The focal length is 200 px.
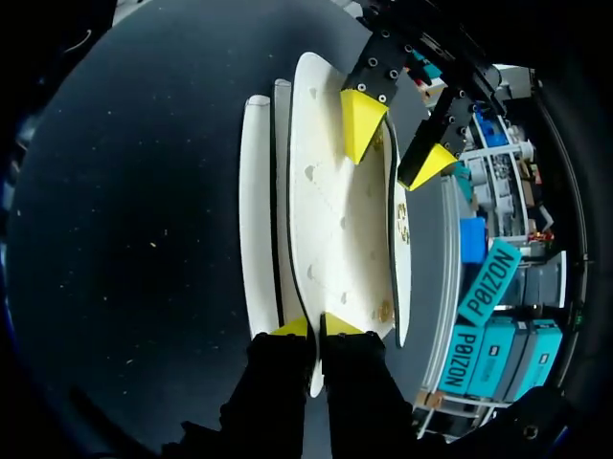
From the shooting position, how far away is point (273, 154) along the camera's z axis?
0.437 feet

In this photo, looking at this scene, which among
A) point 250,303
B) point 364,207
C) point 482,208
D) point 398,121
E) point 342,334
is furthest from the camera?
point 482,208

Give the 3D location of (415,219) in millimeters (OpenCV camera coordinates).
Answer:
(161, -29, 305)

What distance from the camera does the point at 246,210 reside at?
121 millimetres

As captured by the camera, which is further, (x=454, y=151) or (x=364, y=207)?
(x=364, y=207)

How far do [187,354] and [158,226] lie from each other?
7.7cm

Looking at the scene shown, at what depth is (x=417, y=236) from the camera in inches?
12.09

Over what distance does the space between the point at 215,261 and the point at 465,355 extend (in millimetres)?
1001

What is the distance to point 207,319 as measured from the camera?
101mm

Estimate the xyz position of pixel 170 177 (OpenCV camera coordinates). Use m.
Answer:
(-0.083, -0.034, 0.089)

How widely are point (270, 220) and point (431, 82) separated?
149.9 cm

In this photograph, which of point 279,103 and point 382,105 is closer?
point 382,105

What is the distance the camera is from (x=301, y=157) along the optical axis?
0.317 ft

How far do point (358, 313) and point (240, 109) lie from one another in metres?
0.17

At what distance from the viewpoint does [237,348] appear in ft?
0.36

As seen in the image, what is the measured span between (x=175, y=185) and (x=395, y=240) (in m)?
0.14

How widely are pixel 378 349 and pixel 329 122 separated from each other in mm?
127

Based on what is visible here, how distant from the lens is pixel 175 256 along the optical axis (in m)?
0.09

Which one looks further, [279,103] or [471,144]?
[471,144]

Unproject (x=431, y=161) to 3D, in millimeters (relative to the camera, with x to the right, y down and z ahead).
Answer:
(71, -48, 106)

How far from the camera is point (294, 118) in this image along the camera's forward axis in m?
0.09

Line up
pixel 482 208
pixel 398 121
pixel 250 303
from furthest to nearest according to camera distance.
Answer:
pixel 482 208, pixel 398 121, pixel 250 303

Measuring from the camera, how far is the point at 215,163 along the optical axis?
10.9cm
